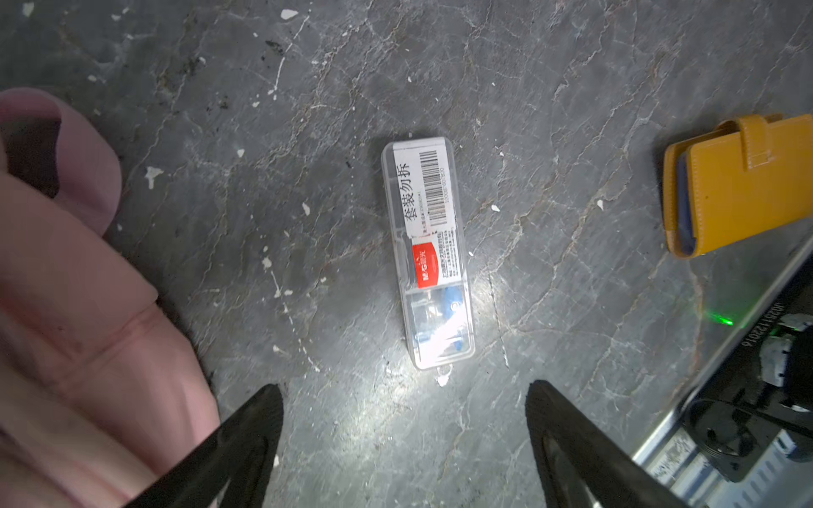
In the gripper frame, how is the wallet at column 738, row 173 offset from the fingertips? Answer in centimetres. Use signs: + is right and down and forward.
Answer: [22.7, -4.0, 12.6]
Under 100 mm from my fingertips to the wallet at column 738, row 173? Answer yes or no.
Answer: No
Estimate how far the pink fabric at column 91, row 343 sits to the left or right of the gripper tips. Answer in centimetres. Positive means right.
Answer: -12.4
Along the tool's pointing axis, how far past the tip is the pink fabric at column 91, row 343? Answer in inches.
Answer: 0.9
